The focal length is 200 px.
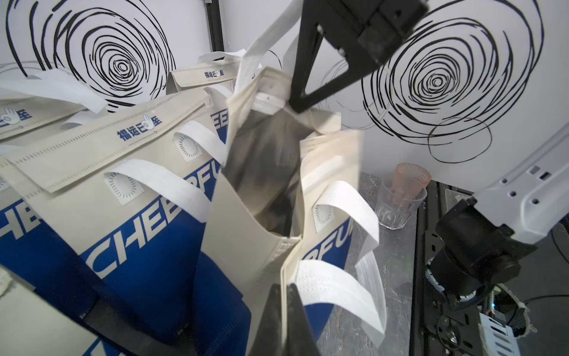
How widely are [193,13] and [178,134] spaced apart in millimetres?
582

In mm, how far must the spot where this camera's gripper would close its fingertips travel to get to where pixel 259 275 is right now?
18

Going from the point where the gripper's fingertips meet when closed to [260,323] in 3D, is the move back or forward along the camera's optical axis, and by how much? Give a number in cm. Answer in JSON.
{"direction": "back", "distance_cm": 2.6}

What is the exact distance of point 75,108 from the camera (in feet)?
0.754

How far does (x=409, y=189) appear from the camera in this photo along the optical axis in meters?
0.428

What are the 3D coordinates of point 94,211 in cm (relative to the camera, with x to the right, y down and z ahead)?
(-15.6, 2.4, 16.4)

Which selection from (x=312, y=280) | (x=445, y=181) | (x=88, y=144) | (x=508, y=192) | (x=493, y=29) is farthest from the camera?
(x=445, y=181)

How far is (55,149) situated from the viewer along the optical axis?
156 mm

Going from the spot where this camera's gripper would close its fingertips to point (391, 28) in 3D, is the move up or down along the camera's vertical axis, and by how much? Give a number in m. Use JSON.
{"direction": "up", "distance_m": 0.123}

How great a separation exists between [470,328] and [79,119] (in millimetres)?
579

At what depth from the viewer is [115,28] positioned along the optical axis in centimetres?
47.7

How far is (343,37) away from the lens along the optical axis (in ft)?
0.408

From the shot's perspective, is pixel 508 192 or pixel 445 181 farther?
pixel 445 181

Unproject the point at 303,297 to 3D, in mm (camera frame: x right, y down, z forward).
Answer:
(11, 58, 105)

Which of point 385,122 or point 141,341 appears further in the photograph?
point 385,122

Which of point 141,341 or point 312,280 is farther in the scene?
point 141,341

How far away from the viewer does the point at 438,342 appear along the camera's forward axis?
0.284 metres

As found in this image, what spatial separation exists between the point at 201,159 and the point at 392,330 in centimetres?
36.3

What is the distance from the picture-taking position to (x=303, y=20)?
13.7 cm

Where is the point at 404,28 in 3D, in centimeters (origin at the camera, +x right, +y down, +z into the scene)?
(6.1, -7.1, 9.9)

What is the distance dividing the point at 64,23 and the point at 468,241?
0.809m

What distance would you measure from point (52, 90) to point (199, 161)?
157 mm

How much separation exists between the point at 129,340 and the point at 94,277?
170 millimetres

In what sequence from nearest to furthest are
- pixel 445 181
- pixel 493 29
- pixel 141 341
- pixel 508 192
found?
pixel 508 192, pixel 141 341, pixel 493 29, pixel 445 181

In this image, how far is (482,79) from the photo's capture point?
1.389ft

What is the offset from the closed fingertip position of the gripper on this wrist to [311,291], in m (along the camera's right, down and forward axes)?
(0.016, 0.007, 0.014)

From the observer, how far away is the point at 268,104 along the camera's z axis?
0.173 m
